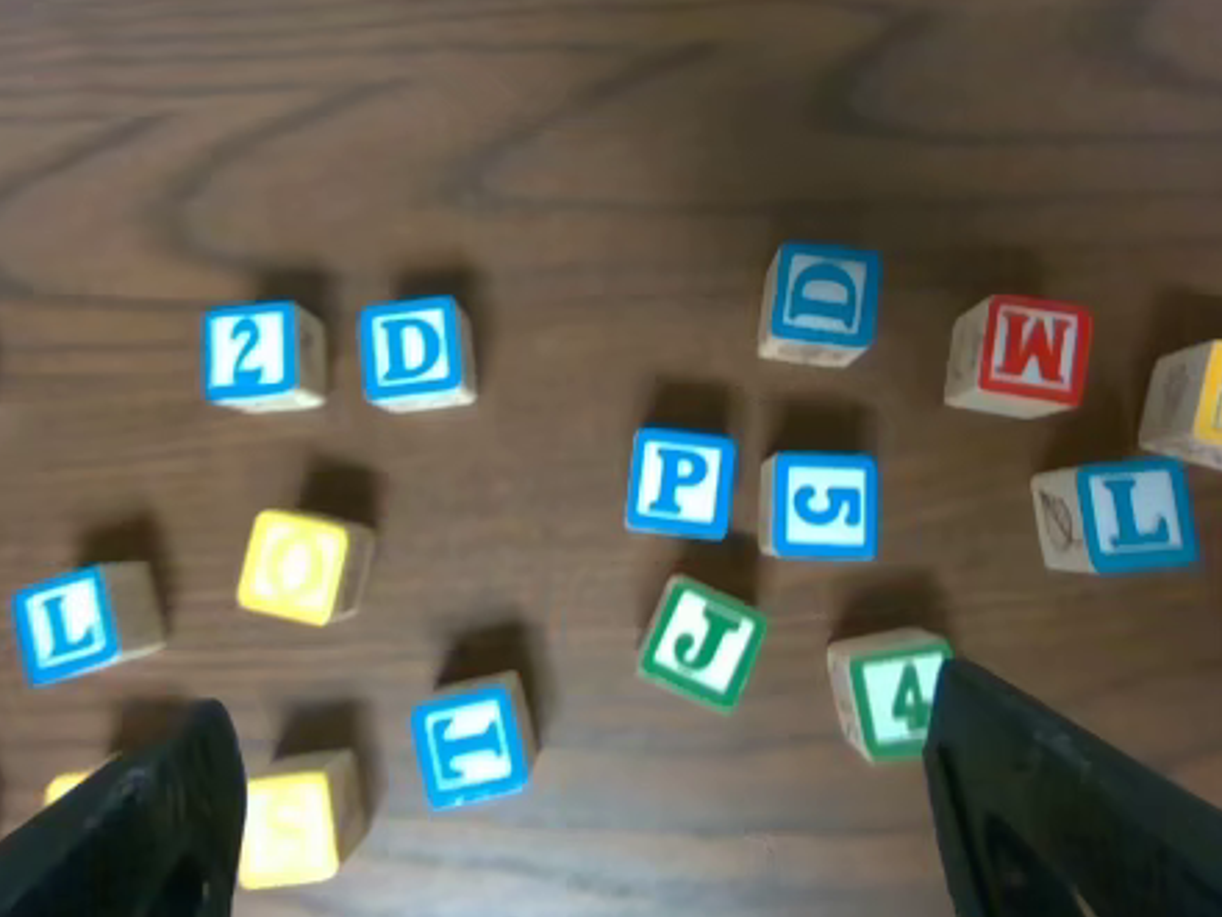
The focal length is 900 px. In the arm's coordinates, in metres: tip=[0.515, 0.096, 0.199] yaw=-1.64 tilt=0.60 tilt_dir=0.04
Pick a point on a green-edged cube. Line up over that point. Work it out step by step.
Green-edged cube: pixel (706, 637)
Spot straight below the gripper: (610, 647)
Offset right in the image ≈ 0.029 m
Offset up in the image ≈ 0.005 m
Image right, in the arm's axes = (cos(yaw), sin(yaw)) = (cos(-1.64), sin(-1.64)) = (-0.069, -0.998)
Image up, in the arm's axes = (-sin(yaw), cos(yaw)) = (0.998, -0.069)
Move = offset right * image right + offset up * image up = 0.029 * (-0.069, -0.998) + 0.005 * (0.998, -0.069) = (0.003, -0.029) m
Goal = tip + move = (0.515, 0.096) + (0.003, -0.029) = (0.518, 0.067) m
Distance to move = sqrt(0.003^2 + (-0.029)^2) = 0.029 m
Lined up before the move (within 0.02 m)? 0.029 >= 0.02, so no
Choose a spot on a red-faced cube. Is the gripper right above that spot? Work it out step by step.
Red-faced cube: pixel (1020, 340)
Spot straight below the gripper: (610, 647)
Offset right in the image ≈ 0.123 m
Offset up in the image ≈ 0.092 m
Image right, in the arm's axes = (cos(yaw), sin(yaw)) = (cos(-1.64), sin(-1.64)) = (-0.069, -0.998)
Image up, in the arm's axes = (-sin(yaw), cos(yaw)) = (0.998, -0.069)
Move = offset right * image right + offset up * image up = 0.123 * (-0.069, -0.998) + 0.092 * (0.998, -0.069) = (0.083, -0.129) m
Goal = tip + move = (0.515, 0.096) + (0.083, -0.129) = (0.598, -0.033) m
Distance to move = sqrt(0.083^2 + (-0.129)^2) = 0.153 m
Lined up (within 0.02 m)? 0.153 >= 0.02, so no
